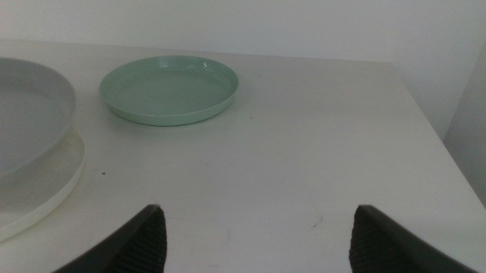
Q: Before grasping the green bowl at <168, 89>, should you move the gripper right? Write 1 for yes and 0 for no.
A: 0
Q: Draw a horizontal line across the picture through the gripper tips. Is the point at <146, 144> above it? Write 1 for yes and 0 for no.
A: 1
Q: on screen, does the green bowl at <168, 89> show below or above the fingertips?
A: above
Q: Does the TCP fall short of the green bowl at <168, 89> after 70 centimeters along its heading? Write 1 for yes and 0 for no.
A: 0
